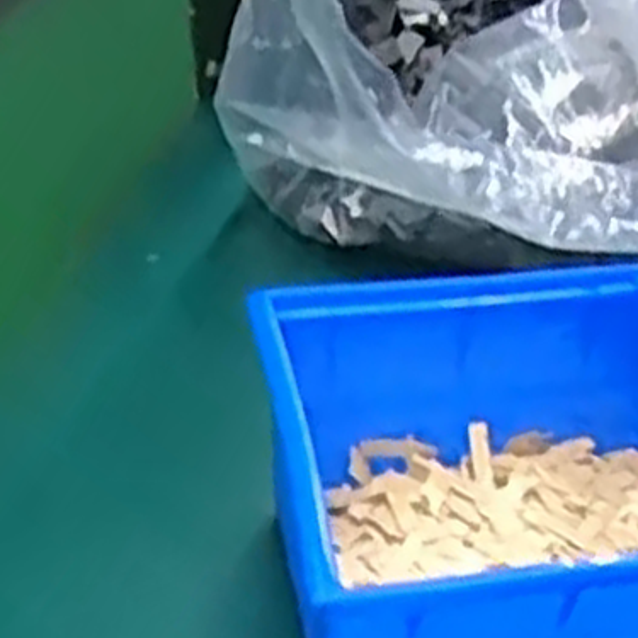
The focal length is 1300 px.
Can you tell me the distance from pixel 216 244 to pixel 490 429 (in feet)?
0.506

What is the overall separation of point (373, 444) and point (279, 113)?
0.361 ft

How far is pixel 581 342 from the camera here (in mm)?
373

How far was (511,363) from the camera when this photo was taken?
0.372 meters

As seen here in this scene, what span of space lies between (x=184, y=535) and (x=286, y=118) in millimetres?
133

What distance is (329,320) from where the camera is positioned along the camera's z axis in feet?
1.135

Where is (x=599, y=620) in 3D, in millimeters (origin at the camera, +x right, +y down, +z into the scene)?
(65, 69, 291)

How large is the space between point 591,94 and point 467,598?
0.223 m

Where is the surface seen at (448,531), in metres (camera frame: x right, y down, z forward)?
(0.036, 0.059, 0.358)

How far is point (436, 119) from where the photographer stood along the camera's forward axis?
0.462 m

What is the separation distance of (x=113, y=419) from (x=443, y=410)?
0.367ft

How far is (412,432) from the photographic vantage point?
1.240ft

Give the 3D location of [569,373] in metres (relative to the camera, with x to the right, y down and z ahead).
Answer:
(0.074, 0.016, 0.380)

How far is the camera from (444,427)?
0.382 metres

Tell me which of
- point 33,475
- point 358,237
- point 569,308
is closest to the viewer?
point 569,308

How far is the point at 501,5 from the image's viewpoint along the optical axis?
1.839ft

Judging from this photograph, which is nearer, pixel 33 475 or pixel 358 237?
pixel 33 475

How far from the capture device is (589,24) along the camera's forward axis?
0.464 metres

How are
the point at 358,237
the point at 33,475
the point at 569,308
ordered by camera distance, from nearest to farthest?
the point at 569,308 < the point at 33,475 < the point at 358,237

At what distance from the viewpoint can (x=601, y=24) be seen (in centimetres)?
45.8

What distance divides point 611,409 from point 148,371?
0.507 ft
